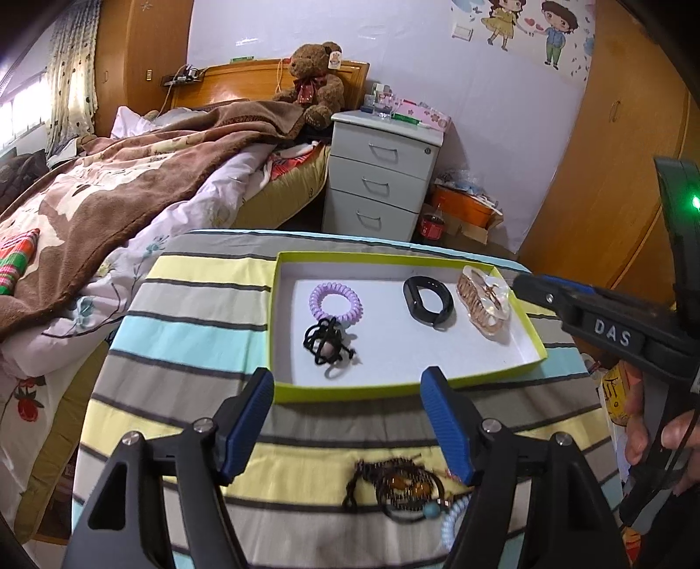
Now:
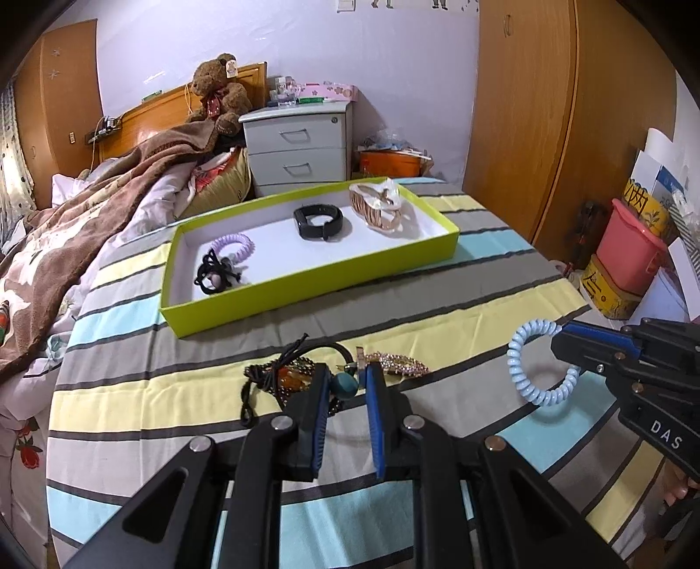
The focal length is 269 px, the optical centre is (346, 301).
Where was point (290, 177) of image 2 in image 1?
[365, 192]
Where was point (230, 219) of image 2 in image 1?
[339, 264]
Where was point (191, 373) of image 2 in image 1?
[292, 449]
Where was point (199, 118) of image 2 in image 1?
[288, 99]
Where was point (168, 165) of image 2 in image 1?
[249, 142]
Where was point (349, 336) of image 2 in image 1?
hidden
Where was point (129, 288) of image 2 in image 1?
[203, 304]
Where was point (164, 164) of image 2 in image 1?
[245, 139]
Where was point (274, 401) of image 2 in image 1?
[373, 492]
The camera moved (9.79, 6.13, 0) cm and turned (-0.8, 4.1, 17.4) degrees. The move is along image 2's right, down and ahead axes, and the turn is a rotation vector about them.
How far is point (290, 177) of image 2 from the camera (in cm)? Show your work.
In image 1: (365, 192)
Lens distortion: too large to triangulate
Estimated depth ≈ 97.4 cm
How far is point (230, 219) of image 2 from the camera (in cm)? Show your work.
In image 1: (339, 264)
Lens distortion: too large to triangulate
Estimated depth ≈ 29.2 cm
